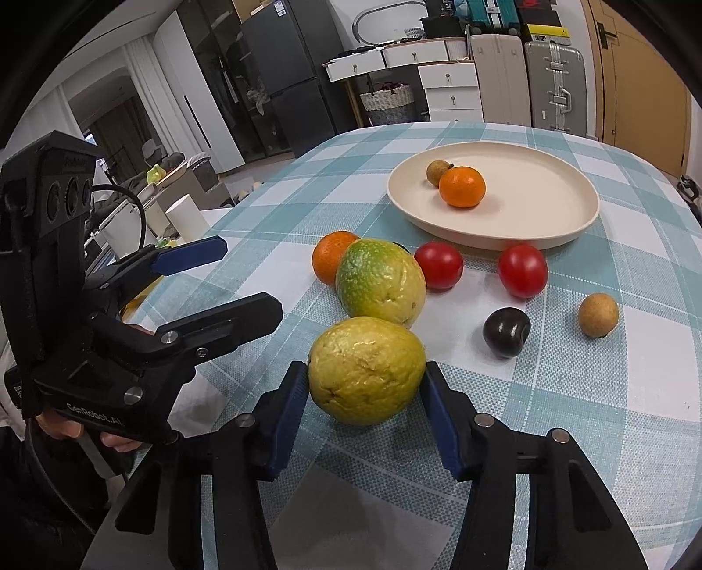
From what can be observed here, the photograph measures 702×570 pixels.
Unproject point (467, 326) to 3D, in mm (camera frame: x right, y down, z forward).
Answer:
(58, 13, 143)

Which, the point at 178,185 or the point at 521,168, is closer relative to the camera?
the point at 521,168

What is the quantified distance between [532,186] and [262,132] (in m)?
3.154

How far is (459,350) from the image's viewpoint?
0.442 ft

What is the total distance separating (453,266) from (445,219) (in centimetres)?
7.7

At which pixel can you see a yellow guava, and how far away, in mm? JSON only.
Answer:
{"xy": [367, 368], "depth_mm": 92}

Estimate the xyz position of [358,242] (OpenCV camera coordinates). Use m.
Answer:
(-0.003, -0.031, 0.135)

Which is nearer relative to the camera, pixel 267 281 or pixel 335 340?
pixel 335 340

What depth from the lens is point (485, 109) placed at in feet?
4.075

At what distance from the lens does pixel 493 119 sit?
4.151 feet

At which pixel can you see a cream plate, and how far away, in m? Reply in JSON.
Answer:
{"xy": [535, 206], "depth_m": 0.189}

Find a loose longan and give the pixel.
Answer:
(597,315)

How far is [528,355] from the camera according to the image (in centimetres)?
12.0

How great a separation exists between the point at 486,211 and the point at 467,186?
0.027 metres

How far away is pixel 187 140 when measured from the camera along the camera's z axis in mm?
2499

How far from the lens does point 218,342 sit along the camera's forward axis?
0.086 metres

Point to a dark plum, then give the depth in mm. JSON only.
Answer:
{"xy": [505, 330], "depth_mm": 114}

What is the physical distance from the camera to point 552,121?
1.029m

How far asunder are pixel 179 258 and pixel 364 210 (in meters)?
0.176

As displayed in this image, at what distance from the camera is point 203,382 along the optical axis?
16.8 centimetres

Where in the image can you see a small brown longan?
(435,170)

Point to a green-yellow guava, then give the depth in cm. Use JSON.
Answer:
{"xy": [381, 281], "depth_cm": 12.0}
